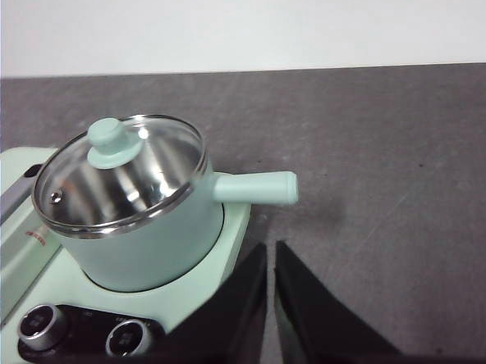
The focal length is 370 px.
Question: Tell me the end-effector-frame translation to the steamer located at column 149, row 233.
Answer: left 99 mm, down 89 mm and forward 159 mm

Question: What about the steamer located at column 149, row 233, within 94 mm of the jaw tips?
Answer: no

